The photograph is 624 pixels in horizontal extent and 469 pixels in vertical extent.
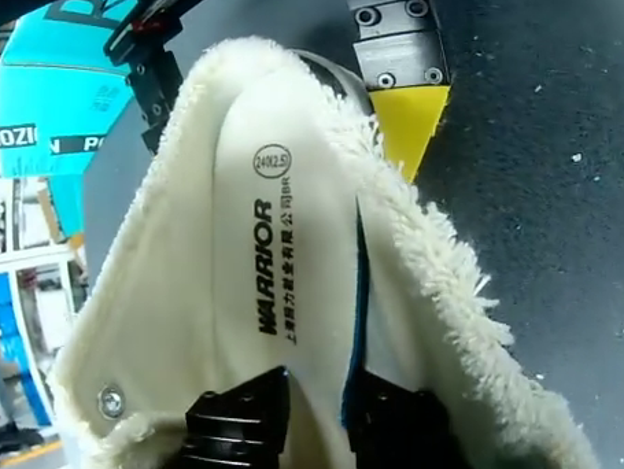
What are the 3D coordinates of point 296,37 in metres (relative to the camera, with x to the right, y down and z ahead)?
(-0.007, -0.091, 0.111)

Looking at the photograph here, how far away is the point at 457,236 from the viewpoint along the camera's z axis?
0.084m

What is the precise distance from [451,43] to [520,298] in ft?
0.298

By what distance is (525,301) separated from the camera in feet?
0.236

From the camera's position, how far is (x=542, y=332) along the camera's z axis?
68mm

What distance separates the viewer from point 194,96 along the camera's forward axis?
0.291ft

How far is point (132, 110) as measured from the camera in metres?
0.207

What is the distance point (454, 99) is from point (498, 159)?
25 millimetres

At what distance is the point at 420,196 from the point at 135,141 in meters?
0.220

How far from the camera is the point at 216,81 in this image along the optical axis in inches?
3.49

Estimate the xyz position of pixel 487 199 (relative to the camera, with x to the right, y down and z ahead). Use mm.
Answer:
(55, -12, 79)

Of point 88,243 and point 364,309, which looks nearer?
point 364,309

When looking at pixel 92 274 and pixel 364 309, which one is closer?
pixel 364 309

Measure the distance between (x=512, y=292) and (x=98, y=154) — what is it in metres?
0.378

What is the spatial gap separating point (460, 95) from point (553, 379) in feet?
0.336

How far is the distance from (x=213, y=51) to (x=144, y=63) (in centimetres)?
4.6

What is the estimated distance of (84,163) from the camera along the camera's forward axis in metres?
0.283

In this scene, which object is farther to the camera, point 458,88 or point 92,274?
point 92,274

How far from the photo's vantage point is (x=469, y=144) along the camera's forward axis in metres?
0.080

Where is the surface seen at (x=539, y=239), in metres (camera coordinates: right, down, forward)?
(0.070, -0.001, 0.070)

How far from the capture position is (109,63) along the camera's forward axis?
0.172m
